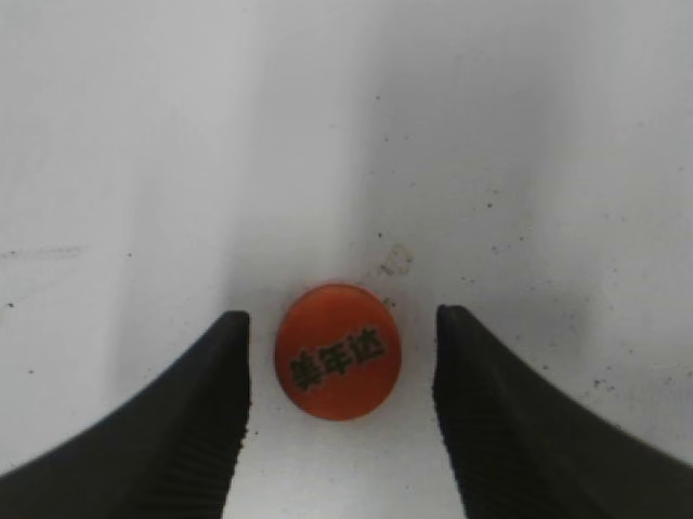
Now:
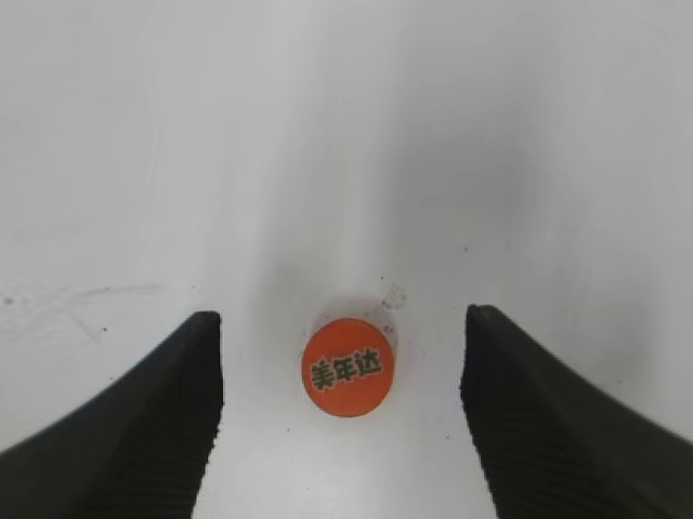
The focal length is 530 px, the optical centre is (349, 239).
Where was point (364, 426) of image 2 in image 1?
[359, 429]
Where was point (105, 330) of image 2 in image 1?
[12, 306]
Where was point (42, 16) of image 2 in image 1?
out of view
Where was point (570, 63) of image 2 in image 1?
out of view
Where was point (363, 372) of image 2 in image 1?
[361, 359]
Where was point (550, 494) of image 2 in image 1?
on the gripper
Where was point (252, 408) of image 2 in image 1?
hidden
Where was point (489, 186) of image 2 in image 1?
[528, 105]
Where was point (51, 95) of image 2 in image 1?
out of view
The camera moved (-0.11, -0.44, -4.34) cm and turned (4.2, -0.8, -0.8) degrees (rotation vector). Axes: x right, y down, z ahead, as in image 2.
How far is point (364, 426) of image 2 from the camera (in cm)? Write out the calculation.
Match in image 1: (359, 429)
Lens distortion: small
With the camera's turn undone = (359, 429) rotated by (-4.2, 0.8, 0.8) degrees = (364, 474)
Disparity in y = 474 - 426 = 48 px
Pixels from centre = 474 - 239 = 235 px
Depth = (focal length * move down - pixels from centre * move ahead) / disparity = (530 * (-0.44) - 235 * (-4.34)) / 48 = (-233.2 - (-1019.9)) / 48 = 786.7 / 48 = 16.4 cm
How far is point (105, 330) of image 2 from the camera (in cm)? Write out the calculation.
Match in image 1: (12, 306)
Lens distortion: small
With the camera's turn undone = (12, 306) rotated by (-4.2, 0.8, 0.8) degrees = (17, 340)
Disparity in x = 17 - 105 = -88 px
Pixels from centre = 17 - 349 = -332 px
Depth = (focal length * move right - pixels from centre * move ahead) / disparity = (530 * (-0.11) - (-332) * (-4.34)) / (-88) = (-58.3 - 1440.88) / (-88) = -1499.18 / (-88) = 17.0 cm
